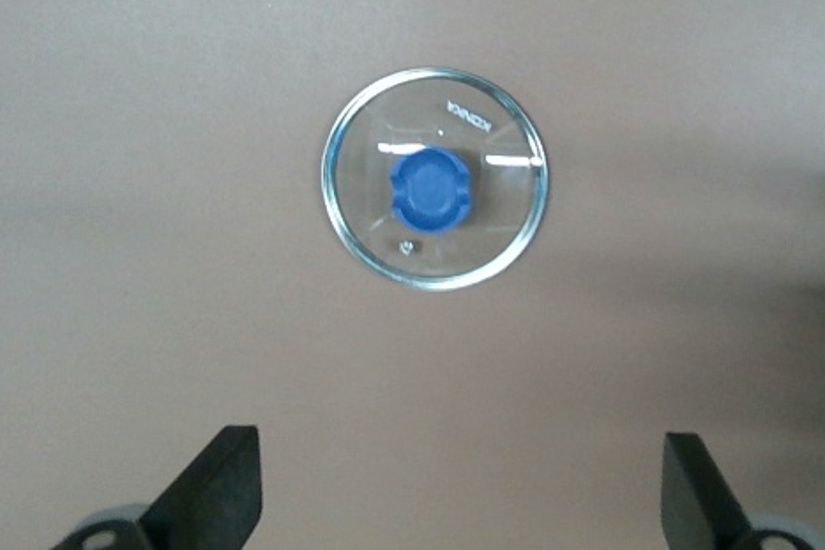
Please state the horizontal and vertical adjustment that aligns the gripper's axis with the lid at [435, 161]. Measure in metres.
It's 0.039 m left and 0.070 m up.
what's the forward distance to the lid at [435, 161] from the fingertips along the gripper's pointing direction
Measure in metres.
0.319 m ahead.
